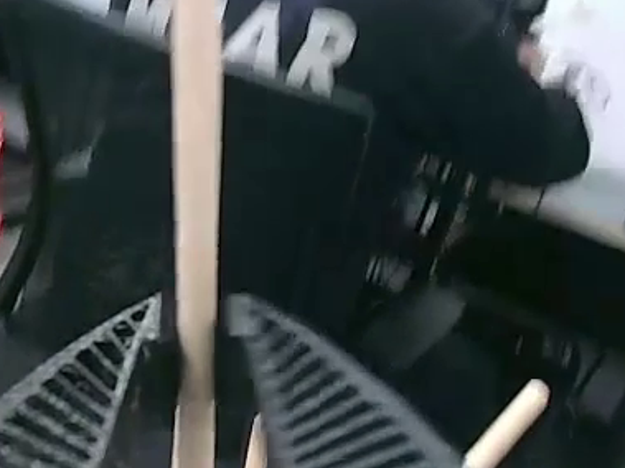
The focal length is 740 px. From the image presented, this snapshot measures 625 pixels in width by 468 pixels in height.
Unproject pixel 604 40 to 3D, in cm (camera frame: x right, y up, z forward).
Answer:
(65.8, 44.0, 172.0)

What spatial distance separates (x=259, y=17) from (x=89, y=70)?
0.178 meters

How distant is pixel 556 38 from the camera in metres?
1.759

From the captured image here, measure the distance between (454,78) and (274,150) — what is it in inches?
7.66

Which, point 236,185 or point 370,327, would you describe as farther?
point 370,327

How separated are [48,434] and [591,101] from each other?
5.964ft

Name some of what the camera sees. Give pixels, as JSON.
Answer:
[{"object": "single chopstick", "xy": [195, 48]}]

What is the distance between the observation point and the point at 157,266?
79.4 cm

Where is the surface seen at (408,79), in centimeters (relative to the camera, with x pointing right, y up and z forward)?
(9.1, 14.7, 70.9)

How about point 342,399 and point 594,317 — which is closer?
point 342,399

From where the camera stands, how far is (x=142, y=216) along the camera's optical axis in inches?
30.65

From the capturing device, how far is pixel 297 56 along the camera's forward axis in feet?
2.311

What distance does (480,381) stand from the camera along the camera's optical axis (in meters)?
1.035

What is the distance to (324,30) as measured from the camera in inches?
27.46

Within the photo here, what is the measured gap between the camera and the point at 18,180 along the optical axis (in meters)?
1.566

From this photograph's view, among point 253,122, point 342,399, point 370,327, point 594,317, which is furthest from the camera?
point 594,317

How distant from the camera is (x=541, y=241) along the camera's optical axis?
1.409 meters

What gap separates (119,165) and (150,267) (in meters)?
0.117
